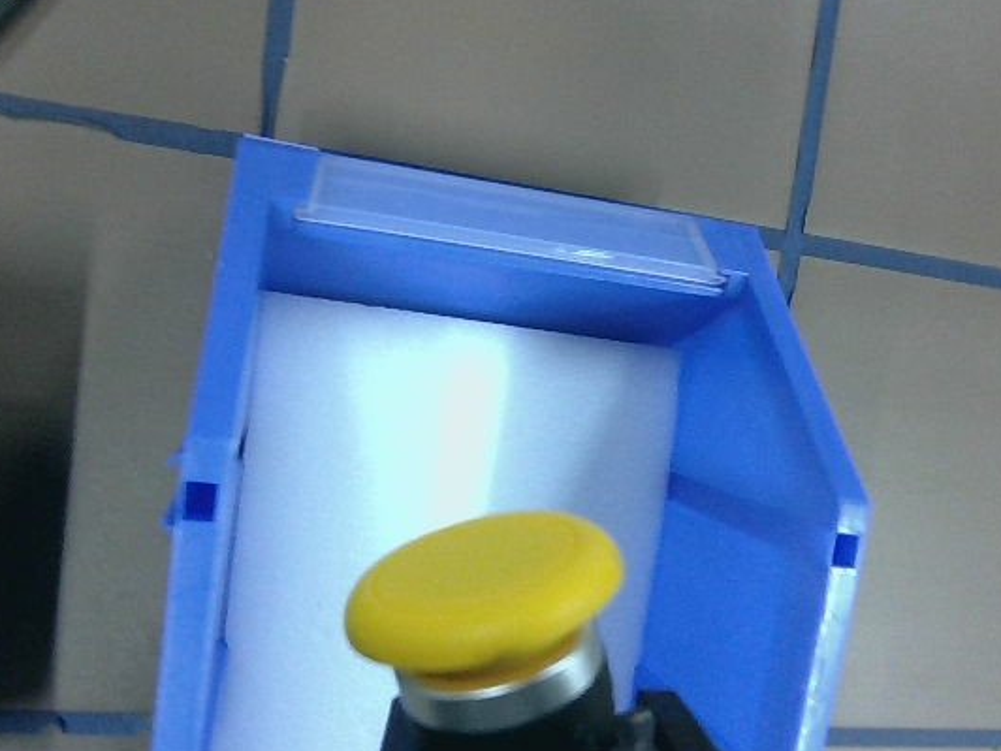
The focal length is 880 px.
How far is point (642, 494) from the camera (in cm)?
36.7
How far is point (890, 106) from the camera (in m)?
0.407
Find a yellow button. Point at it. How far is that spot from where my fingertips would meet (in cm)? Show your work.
Where the fingertips would meet: at (536, 744), depth ~ 16.0 cm
Yellow button: at (492, 593), depth ~ 13.5 cm
Ahead = object depth - fingertip depth = 13.5 - 16.0 = -2.5 cm
Right of the fingertips ~ -0.9 cm
Down from the fingertips ~ -3.2 cm
Straight-line distance = sqrt(ahead**2 + right**2 + down**2) = sqrt((-2.5)**2 + (-0.9)**2 + (-3.2)**2) = 4.2 cm
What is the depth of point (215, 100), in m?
0.340
